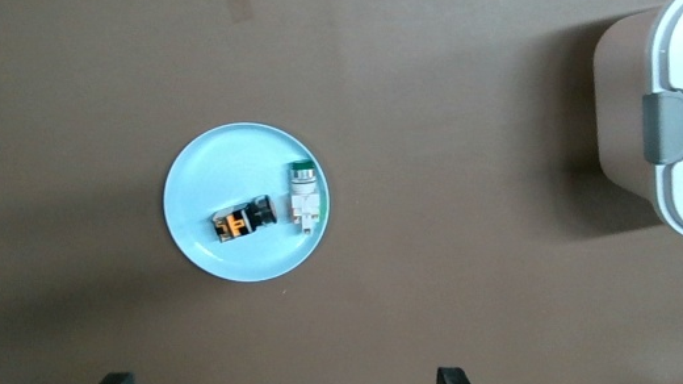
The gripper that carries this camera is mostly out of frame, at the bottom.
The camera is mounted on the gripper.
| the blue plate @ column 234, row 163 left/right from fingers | Left 9.0 centimetres. |
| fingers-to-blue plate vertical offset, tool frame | Up 5.3 centimetres. |
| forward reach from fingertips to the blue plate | 42.1 centimetres. |
